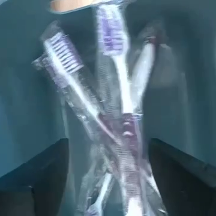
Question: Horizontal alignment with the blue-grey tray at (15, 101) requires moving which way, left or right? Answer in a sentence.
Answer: To grasp the blue-grey tray at (15, 101), the jaws have to slide left.

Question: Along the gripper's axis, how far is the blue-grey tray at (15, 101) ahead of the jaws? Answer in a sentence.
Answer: Along where the gripper points, the separation between its tips and the blue-grey tray at (15, 101) is 3.7 centimeters.

